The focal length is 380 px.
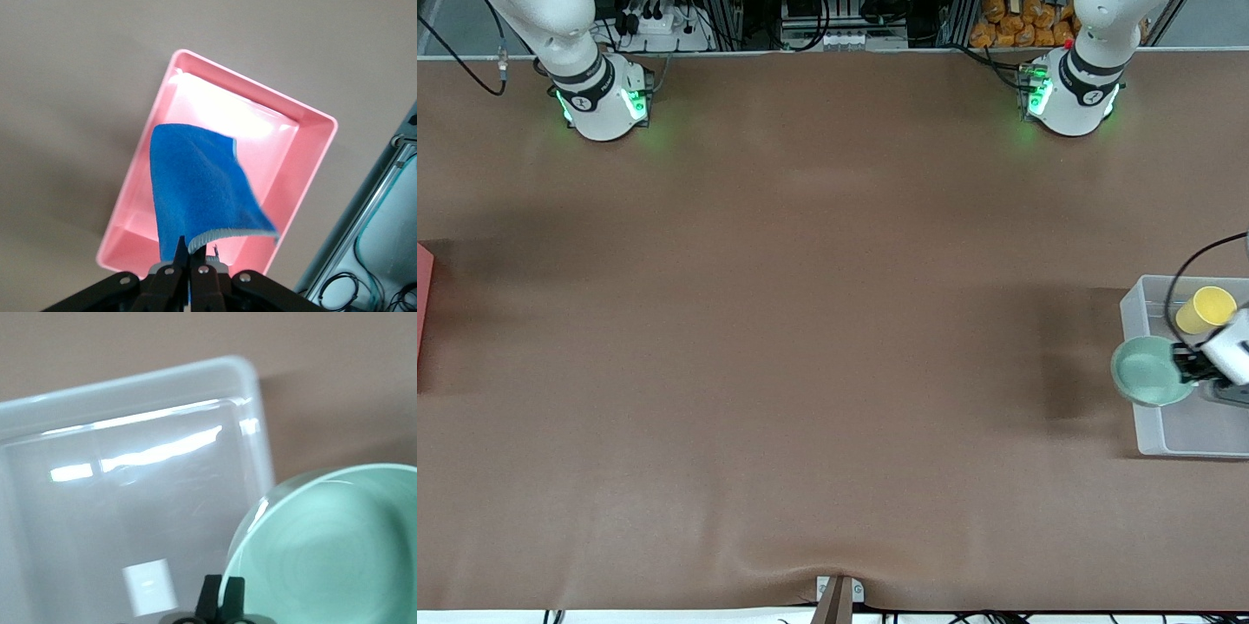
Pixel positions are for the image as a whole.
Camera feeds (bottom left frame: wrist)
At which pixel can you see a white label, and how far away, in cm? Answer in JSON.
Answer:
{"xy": [148, 585], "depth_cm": 33.8}

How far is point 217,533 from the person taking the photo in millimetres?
326

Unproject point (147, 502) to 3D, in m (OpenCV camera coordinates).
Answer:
(-0.051, 0.029, 0.333)

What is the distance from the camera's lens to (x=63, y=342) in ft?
1.093

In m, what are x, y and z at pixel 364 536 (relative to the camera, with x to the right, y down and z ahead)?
(0.085, 0.038, 0.200)

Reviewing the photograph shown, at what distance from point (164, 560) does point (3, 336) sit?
235 millimetres

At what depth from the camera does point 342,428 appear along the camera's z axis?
30.6 cm

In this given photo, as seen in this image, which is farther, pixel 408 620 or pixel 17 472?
pixel 17 472

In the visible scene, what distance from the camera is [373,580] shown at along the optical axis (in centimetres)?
20.1

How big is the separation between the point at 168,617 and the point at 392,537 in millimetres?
131

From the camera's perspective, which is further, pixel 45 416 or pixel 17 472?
pixel 17 472

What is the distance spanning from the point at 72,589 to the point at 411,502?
0.956 ft

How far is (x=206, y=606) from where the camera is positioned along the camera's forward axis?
135 mm

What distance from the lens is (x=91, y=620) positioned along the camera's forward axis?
34.7 cm

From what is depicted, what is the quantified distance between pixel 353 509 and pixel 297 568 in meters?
0.044

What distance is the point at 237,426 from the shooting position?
319 millimetres

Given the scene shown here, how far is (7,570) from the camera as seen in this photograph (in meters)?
0.344

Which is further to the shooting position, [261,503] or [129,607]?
[129,607]
